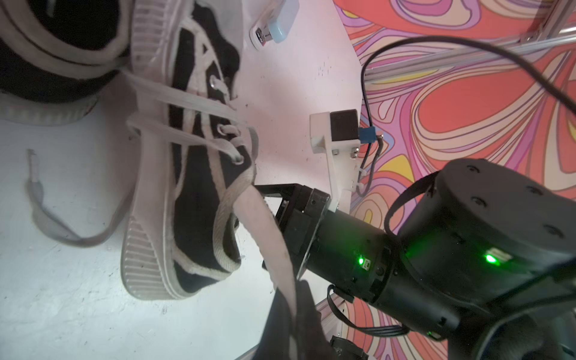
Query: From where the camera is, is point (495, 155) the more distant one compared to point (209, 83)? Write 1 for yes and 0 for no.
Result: 1
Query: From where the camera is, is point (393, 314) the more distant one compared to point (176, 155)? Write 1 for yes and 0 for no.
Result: 1
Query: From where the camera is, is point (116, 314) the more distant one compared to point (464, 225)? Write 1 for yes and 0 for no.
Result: 1
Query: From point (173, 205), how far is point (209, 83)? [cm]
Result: 7.0 centimetres.
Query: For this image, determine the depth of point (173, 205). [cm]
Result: 11.6 centimetres.
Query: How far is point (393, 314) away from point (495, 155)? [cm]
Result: 63.5 centimetres.
